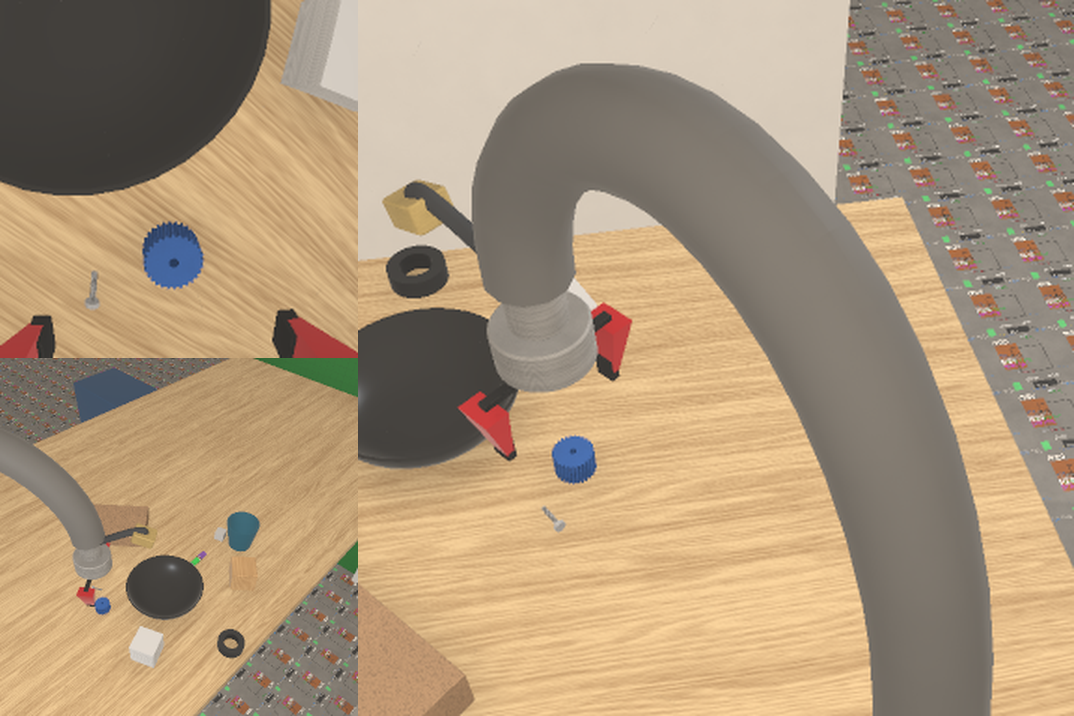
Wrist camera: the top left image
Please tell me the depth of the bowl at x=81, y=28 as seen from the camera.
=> I'd say 7.6 inches.
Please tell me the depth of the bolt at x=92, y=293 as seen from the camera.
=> I'd say 9.0 inches.
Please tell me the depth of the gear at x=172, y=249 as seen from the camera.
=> I'd say 8.3 inches.
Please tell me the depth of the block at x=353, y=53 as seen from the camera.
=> I'd say 6.5 inches.
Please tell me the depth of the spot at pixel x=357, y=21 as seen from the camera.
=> I'd say 6.4 inches.
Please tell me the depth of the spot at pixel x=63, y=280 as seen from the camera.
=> I'd say 9.1 inches.
